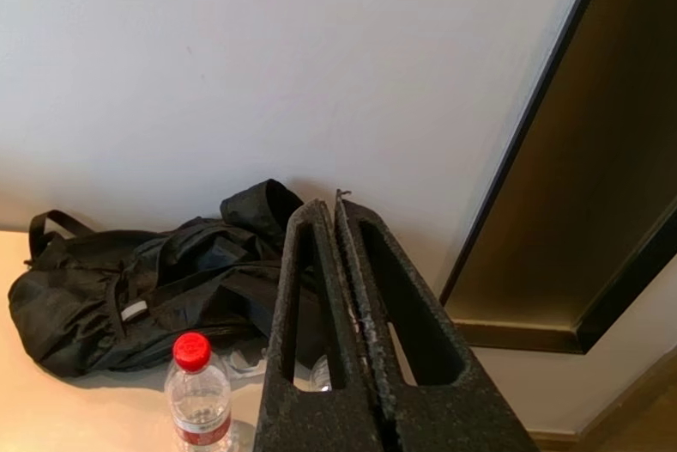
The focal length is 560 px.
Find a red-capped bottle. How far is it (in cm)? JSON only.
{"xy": [197, 382], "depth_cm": 52.5}
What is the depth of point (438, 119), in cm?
65.9
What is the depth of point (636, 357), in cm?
102.8
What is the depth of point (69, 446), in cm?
66.2
